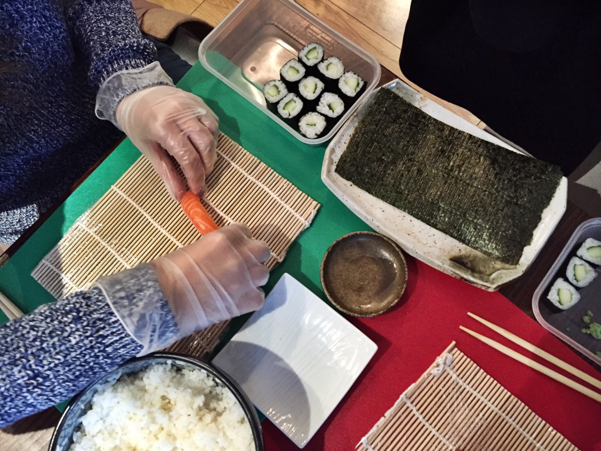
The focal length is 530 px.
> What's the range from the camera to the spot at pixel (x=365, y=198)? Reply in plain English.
I'd say 21.2 inches.
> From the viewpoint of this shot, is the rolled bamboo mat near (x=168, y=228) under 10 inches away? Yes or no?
no
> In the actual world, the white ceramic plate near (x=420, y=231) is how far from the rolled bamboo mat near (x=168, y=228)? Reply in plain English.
Just about 10.0 inches.
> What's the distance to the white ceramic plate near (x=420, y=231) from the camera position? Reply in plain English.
I'd estimate 20.9 inches.
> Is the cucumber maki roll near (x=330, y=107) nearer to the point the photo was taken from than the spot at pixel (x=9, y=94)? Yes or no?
no
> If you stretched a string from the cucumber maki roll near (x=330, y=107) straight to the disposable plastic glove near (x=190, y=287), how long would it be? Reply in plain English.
It comes to 10.1 inches.
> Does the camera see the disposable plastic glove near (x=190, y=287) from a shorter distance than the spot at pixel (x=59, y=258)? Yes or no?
yes
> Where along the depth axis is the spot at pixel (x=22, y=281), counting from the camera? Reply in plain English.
It's about 20.8 inches away.
